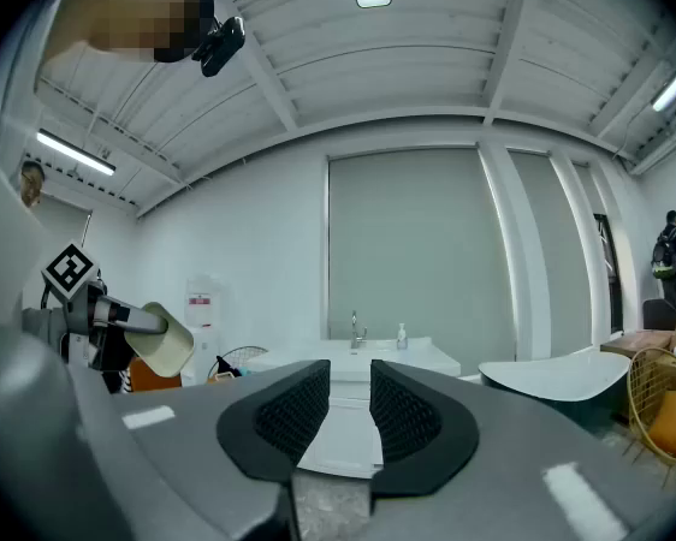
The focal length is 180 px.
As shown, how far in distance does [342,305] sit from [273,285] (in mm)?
581

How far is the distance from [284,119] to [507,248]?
7.282ft

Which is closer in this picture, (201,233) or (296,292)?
(296,292)

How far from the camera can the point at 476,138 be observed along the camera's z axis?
126.7cm

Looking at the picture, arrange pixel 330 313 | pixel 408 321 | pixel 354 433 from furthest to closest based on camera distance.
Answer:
1. pixel 330 313
2. pixel 408 321
3. pixel 354 433

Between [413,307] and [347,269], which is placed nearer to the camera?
[413,307]

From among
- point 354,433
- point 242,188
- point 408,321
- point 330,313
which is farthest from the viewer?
point 242,188

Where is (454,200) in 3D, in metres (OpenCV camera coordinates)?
(0.982, -0.609, 1.326)

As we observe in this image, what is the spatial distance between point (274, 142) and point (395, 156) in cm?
123.1

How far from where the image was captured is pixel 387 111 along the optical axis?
127.1 centimetres

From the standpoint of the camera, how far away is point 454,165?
4.523 ft

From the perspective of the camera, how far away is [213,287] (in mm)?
1553

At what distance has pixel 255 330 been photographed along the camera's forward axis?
1419 millimetres

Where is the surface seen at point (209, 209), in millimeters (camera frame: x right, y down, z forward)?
(-1558, -740, 1916)

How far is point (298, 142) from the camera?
1.702 metres

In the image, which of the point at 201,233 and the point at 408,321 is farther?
the point at 201,233

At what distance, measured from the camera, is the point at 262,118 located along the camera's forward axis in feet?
4.821

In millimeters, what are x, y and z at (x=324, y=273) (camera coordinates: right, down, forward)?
(-110, 23, 1429)

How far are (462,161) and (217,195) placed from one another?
2.714 meters

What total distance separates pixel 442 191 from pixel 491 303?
1.011m

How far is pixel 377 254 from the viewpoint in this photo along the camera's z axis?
4.671 feet

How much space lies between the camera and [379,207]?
1.495m

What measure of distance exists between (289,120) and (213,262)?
1578 millimetres
